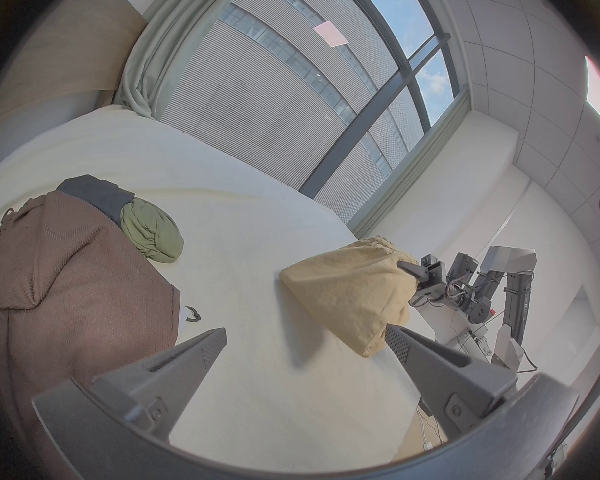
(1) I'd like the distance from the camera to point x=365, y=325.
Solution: 21.8 cm.
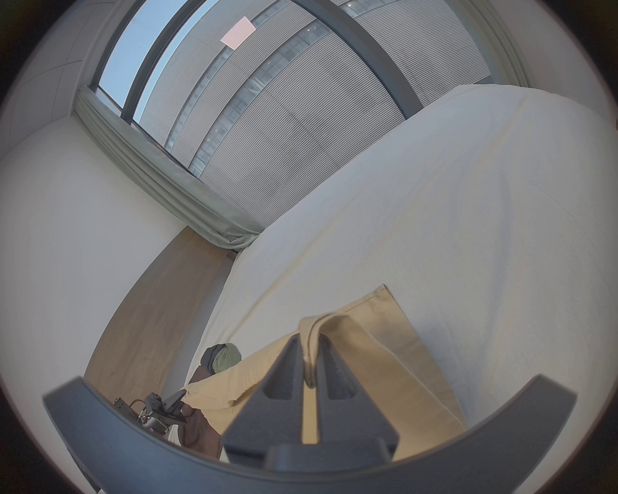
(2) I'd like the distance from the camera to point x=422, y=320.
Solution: 18.4 cm.
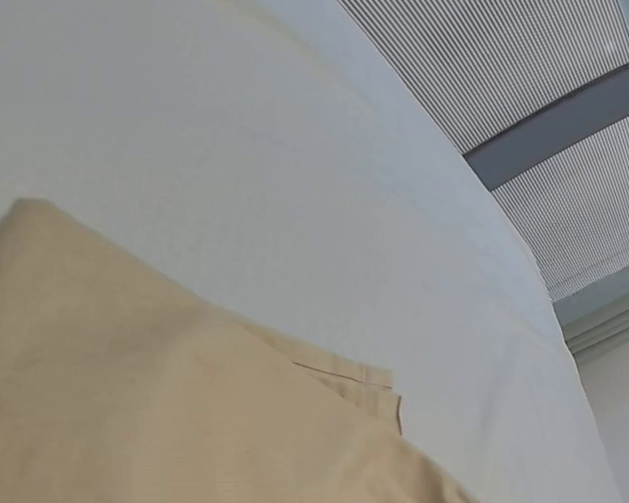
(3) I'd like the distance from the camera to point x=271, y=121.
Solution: 36.2 cm.
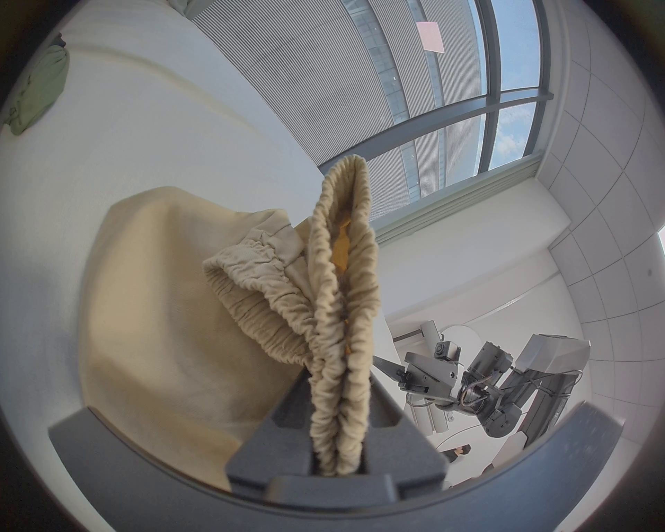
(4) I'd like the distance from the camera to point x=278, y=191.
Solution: 40.2 cm.
